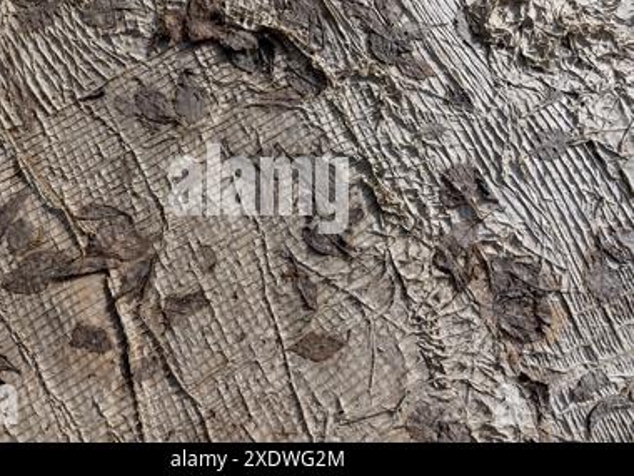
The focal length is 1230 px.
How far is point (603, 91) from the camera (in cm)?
120.9
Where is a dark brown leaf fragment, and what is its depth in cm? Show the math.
Location: (317, 346)
Opposite edges: (291, 348), (344, 344)
Span in the image = sqrt((344 - 291)^2 + (348 - 344)^2) = 53 px
Real span: about 5.0 cm
Distance from the camera = focal length * real span / span in the image = 1230 * 5.0 / 53 = 116.0 cm
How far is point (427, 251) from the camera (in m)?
1.17
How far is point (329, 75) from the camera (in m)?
1.20
